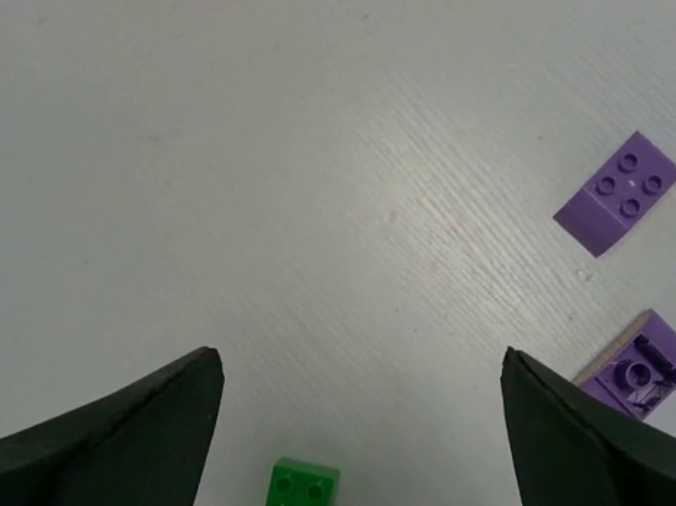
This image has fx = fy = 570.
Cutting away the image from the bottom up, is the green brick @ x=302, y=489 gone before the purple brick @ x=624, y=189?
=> yes
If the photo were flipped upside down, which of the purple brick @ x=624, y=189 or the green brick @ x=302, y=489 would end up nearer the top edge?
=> the green brick
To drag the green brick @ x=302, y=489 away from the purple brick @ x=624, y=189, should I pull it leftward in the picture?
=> yes
